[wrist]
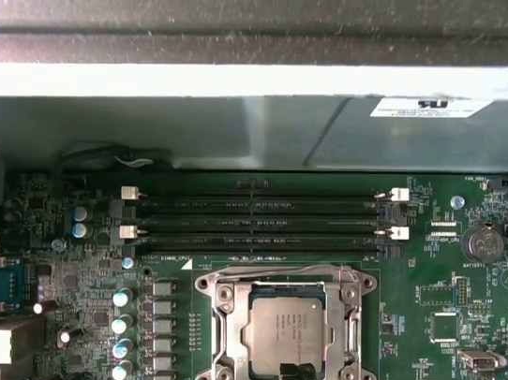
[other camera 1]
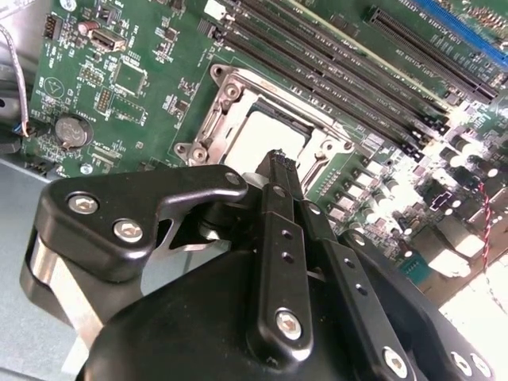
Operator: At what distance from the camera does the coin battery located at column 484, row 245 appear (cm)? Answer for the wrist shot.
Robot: 20.9 cm
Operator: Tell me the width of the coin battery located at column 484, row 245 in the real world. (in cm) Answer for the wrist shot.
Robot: 2.3 cm
